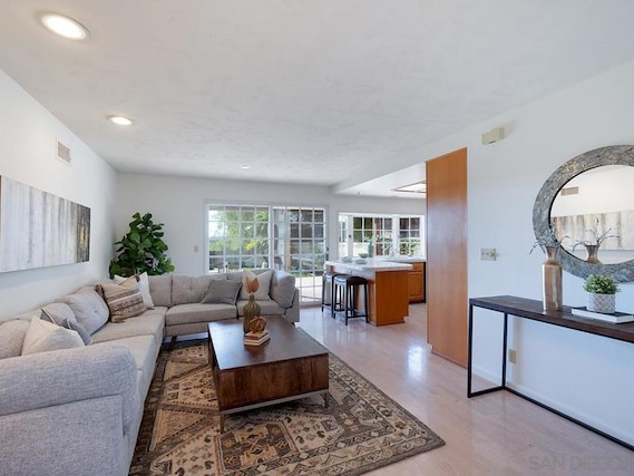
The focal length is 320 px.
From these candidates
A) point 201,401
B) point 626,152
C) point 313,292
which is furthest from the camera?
point 313,292

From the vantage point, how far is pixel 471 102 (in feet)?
8.39

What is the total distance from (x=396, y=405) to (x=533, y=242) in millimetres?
1697

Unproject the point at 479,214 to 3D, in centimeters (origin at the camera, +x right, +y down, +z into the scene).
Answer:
(156, -22, 305)

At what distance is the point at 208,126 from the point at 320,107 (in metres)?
1.14

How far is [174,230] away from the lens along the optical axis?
534cm

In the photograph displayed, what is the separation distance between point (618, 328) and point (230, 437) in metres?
2.39

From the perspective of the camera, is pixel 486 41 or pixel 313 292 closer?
pixel 486 41

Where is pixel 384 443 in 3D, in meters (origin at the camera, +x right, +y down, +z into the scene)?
(0.42, 1.28, 1.98)

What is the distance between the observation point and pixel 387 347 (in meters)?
3.78

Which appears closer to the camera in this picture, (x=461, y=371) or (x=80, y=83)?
(x=80, y=83)

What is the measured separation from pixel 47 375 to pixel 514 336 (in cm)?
315

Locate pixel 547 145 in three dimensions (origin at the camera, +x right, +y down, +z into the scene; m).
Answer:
(1.79, -0.72, 2.48)

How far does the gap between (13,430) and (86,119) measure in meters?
2.62

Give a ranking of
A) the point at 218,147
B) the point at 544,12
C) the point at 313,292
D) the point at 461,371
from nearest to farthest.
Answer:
the point at 544,12 < the point at 461,371 < the point at 218,147 < the point at 313,292

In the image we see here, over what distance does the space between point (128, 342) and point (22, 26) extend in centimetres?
215

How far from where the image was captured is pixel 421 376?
2.98 meters

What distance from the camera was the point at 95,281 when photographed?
3.83 m

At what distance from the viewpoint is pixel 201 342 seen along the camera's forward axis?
13.1 ft

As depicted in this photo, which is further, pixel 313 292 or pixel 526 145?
pixel 313 292

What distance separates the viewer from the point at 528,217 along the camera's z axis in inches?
103

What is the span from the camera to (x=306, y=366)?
7.57 feet

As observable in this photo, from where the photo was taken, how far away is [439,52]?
1.87 m
